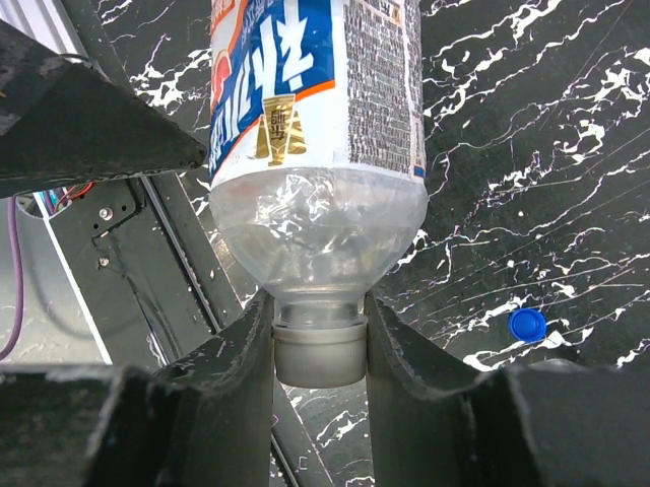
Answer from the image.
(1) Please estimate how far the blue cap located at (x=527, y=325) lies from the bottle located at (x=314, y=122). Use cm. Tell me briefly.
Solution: Somewhere around 34.5 centimetres.
